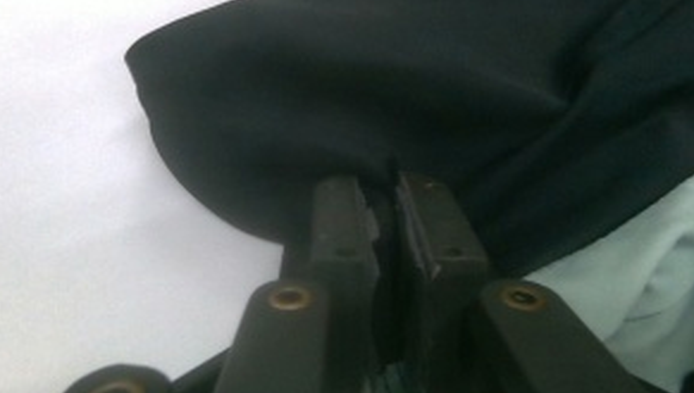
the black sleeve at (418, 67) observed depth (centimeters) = 10.6
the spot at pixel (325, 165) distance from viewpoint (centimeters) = 9.9
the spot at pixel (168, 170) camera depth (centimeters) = 10.4
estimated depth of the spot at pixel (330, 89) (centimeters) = 10.7
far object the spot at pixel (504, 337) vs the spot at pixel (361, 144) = spot at pixel (361, 144)
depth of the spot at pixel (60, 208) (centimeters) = 10.9
